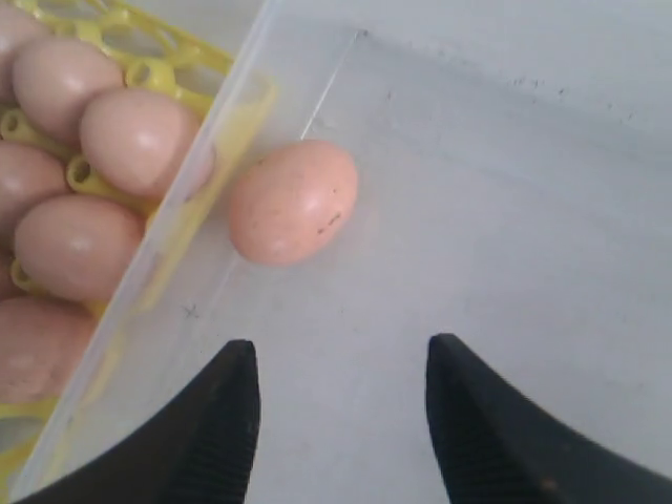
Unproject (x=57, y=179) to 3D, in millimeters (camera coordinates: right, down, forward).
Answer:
(-114, -22, 215)

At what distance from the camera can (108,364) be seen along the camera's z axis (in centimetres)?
22.4

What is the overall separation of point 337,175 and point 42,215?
0.11m

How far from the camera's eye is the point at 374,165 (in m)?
0.23

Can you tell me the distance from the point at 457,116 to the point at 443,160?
0.02m

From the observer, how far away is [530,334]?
199 mm

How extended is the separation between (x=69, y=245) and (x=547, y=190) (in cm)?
18.0

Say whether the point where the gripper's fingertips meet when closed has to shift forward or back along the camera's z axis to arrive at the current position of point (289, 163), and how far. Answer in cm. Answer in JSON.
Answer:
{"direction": "forward", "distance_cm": 6.7}

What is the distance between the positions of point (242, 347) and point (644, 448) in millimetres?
155

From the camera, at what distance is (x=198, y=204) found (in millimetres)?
211

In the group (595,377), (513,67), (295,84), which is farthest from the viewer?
(295,84)

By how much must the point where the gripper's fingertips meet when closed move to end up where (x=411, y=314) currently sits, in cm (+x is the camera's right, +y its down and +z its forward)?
(3.0, 0.1, 9.3)

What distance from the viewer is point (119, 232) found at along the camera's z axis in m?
0.20

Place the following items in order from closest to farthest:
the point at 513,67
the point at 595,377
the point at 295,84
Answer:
the point at 595,377 < the point at 513,67 < the point at 295,84

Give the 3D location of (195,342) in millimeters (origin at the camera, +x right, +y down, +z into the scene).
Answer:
(-65, 52, 242)

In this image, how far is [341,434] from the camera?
216 mm

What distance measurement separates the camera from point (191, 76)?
0.23 meters

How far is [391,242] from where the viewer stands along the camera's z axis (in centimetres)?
22.0

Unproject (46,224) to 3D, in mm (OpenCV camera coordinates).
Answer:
(-103, -3, 188)

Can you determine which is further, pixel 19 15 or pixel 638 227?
pixel 19 15

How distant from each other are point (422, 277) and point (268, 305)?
7.1 centimetres

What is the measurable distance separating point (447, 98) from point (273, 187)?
90 millimetres

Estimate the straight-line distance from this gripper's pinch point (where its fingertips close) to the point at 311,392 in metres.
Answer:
0.11

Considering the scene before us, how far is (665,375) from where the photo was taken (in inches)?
7.22

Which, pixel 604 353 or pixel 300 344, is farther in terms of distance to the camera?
pixel 300 344

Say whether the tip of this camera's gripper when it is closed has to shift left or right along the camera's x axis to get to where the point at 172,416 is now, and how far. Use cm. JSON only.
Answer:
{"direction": "left", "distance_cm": 2.8}
